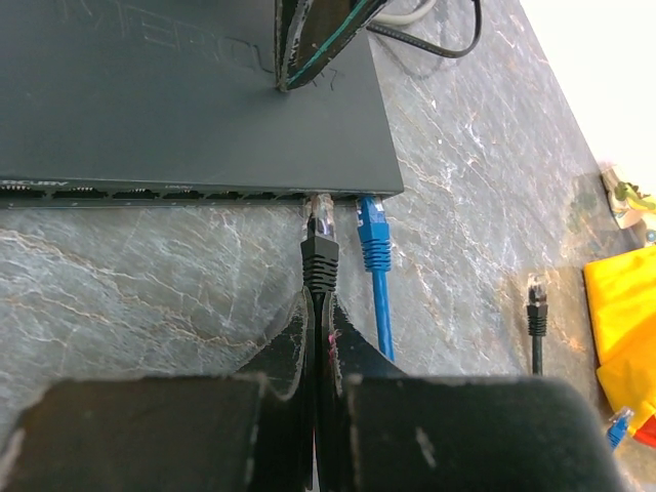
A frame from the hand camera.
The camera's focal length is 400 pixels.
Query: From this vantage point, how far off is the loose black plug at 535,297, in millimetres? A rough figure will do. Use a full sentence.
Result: From the viewpoint of this photo, the loose black plug at 535,297 is 281 millimetres away.
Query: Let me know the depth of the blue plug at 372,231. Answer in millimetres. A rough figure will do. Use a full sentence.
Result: The picture puts the blue plug at 372,231 at a depth of 177 millimetres.
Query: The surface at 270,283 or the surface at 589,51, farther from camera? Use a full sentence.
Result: Between the surface at 589,51 and the surface at 270,283, the one that lies farther from the camera is the surface at 589,51.
